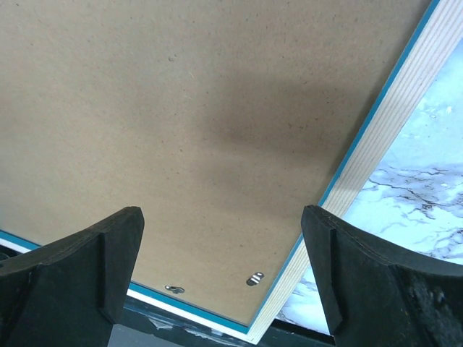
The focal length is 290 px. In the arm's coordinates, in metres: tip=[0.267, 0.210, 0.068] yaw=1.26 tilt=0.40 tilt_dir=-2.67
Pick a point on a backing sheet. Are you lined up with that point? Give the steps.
Backing sheet: pixel (202, 108)
Where the gripper would land: (246, 161)
Offset right in the picture ≈ -0.028 m
Offset up in the picture ≈ 0.034 m
Picture right, in the arm's axes = (cos(yaw), sin(yaw)) = (cos(1.26), sin(1.26)) = (0.306, 0.952)
Picture up, in the arm's axes = (-sin(yaw), cos(yaw)) = (-0.952, 0.306)
Move = offset right * picture right + offset up * picture up = -0.028 * (0.306, 0.952) + 0.034 * (-0.952, 0.306) = (-0.041, -0.016) m
New position = tip + move = (0.267, 0.210) + (-0.041, -0.016) = (0.226, 0.194) m
Length of the move = sqrt((-0.041)^2 + (-0.016)^2) = 0.044 m
Lined up (within 0.02 m)? 0.044 >= 0.02, so no
